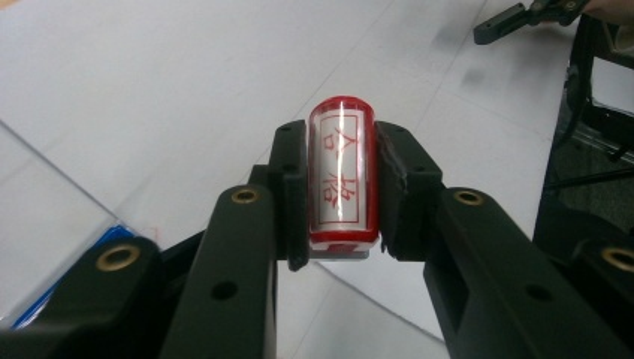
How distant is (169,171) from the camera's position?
0.23 m

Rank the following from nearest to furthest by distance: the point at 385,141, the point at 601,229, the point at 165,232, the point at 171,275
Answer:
the point at 171,275 < the point at 385,141 < the point at 165,232 < the point at 601,229

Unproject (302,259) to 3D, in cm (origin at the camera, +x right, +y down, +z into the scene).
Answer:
(-0.4, 2.3, 9.2)

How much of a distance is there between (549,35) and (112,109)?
462mm

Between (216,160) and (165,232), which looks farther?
(216,160)

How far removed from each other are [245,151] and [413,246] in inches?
7.05

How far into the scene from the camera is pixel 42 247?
0.20 meters

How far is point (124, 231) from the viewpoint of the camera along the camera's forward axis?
189mm

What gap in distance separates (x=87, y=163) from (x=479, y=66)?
35.7 cm

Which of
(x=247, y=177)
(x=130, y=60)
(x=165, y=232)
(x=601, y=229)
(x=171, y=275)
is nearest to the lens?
(x=171, y=275)

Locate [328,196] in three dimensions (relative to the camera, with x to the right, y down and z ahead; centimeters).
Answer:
(0.4, 0.5, 9.9)

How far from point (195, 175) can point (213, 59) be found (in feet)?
0.41

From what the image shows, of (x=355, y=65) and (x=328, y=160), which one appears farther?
(x=355, y=65)

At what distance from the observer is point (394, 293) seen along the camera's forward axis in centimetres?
19.8

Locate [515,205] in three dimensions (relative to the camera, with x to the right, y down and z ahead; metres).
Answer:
(0.150, 0.020, 0.242)

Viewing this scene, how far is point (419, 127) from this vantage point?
273 millimetres

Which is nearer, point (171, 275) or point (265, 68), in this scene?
point (171, 275)

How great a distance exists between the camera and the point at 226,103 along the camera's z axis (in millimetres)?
267

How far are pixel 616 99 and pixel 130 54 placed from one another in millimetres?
840

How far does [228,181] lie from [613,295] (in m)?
0.21

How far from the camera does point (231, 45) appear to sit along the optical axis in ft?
1.00

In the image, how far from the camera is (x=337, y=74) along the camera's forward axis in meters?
0.30

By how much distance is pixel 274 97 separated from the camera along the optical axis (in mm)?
275
